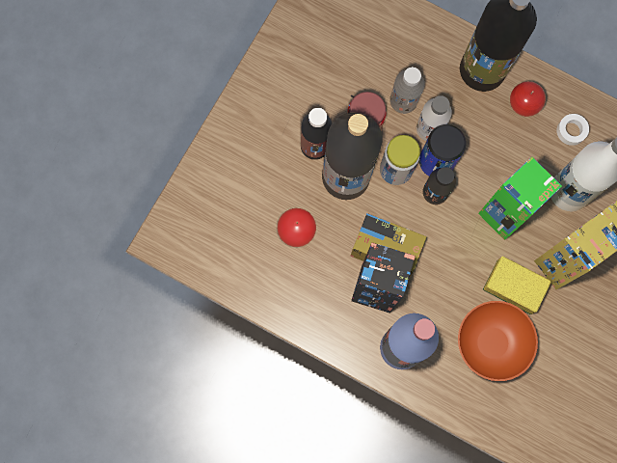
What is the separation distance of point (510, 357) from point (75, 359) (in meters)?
1.075

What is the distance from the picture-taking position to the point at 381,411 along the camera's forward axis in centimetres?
234.1

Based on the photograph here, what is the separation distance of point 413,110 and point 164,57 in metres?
0.879

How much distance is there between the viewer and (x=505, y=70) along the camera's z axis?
1781 millimetres

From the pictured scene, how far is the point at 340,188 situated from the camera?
174.9 centimetres

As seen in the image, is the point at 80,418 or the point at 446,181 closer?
the point at 446,181

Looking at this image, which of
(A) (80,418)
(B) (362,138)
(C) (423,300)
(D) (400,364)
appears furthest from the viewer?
(A) (80,418)

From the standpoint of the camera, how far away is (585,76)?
2.523 m

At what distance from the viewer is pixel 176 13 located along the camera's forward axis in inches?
99.71

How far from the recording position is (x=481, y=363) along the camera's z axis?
1758 mm

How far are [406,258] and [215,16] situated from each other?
3.843ft

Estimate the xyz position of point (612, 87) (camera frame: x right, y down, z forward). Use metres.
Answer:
(0.762, -0.361, 2.518)

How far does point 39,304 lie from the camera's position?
2.374 metres

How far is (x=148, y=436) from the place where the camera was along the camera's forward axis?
231.7cm

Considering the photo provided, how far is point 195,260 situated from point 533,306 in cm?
60.0

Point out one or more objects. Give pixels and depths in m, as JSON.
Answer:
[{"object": "box", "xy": [519, 198], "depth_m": 1.611}, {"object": "bowl", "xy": [497, 340], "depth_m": 1.771}]

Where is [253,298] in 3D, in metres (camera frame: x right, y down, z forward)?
(-0.098, 0.119, 1.781)
